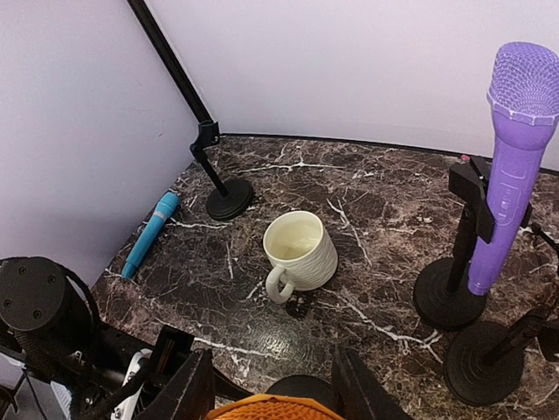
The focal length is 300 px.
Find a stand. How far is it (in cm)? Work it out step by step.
Position in the image: (231, 196)
Endpoints: (196, 138), (238, 214)
Apparent span = √((238 − 196)² + (214 − 138)²) = 87 px
True span ≈ 17.7 cm
Depth = focal length × true span / apparent span = 300 × 17.7 / 87 = 61.0 cm
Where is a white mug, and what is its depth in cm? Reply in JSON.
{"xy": [315, 255], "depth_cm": 40.3}
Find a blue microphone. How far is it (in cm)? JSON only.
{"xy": [166, 207], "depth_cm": 68.5}
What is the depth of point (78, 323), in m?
0.173
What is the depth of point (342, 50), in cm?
50.8
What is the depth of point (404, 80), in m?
0.487
